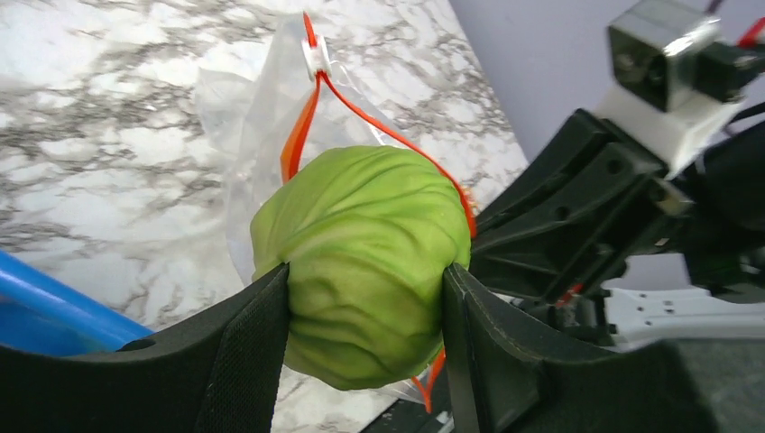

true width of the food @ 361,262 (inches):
3.2
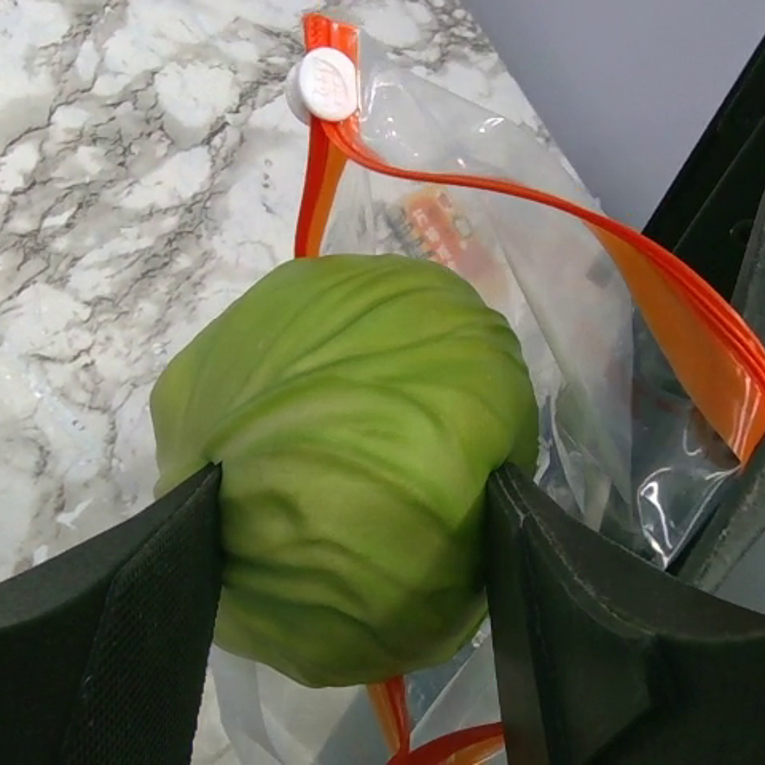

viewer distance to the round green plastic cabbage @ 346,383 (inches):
5.1
